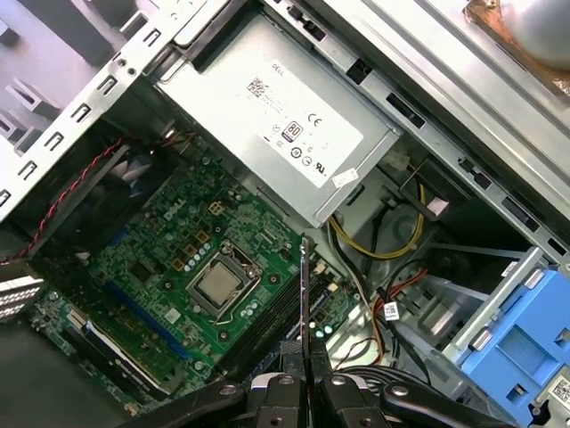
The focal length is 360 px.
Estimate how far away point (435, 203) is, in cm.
22.1
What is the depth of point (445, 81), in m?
0.376
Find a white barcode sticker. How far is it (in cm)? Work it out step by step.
Pixel: (297, 124)
Edges: (246, 80), (342, 163)
Size in the image = sqrt((342 - 246)^2 + (163 - 80)^2) = 127 px
Actual size ≈ 7.8 cm
Distance = focal length * actual size / size in the image = 360 * 7.8 / 127 = 22.1 cm
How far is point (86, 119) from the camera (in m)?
0.201
